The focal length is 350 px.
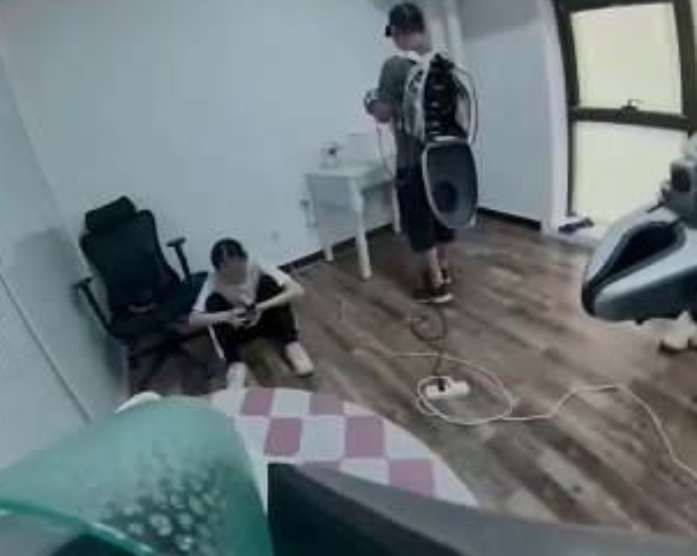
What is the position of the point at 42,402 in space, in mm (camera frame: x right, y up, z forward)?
(-925, -392, 766)

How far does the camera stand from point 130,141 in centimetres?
188.2

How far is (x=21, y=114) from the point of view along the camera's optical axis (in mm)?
1416

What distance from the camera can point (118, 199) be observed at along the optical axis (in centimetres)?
192.8

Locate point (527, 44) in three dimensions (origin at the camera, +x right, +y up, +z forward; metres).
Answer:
(1.368, 1.657, 2.279)

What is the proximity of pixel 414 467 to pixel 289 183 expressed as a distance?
2431mm

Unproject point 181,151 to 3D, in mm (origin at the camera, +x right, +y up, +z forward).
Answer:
(-1089, 885, 2097)

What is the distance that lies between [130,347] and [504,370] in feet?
7.48

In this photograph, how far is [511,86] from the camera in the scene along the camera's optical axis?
252.4cm

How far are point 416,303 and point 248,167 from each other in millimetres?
1503

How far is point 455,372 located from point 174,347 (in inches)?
63.36

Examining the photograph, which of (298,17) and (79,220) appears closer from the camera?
(79,220)

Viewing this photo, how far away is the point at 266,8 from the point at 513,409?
2.84 meters

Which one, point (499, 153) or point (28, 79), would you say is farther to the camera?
point (499, 153)

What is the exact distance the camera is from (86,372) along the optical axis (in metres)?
1.21

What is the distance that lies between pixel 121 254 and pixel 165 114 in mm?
988

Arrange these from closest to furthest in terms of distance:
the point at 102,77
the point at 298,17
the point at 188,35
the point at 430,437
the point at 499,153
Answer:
1. the point at 430,437
2. the point at 102,77
3. the point at 188,35
4. the point at 298,17
5. the point at 499,153

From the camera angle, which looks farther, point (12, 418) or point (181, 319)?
point (181, 319)

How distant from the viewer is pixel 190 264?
2380mm

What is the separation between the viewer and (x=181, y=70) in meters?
1.94

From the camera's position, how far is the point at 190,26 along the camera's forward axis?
74.08 inches

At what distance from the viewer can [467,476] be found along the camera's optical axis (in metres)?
1.18

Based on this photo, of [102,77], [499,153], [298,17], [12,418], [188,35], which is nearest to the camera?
[12,418]
